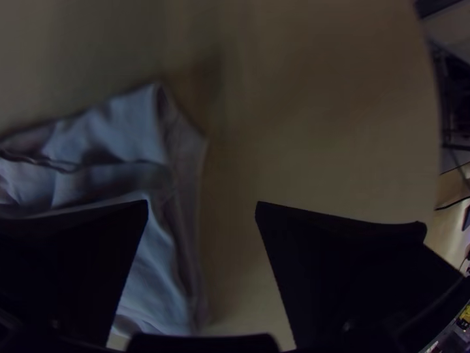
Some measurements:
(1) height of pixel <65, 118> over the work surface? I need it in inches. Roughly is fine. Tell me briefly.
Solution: Its height is 0 in.
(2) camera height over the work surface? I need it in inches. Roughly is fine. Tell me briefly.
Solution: It's 6 in up.
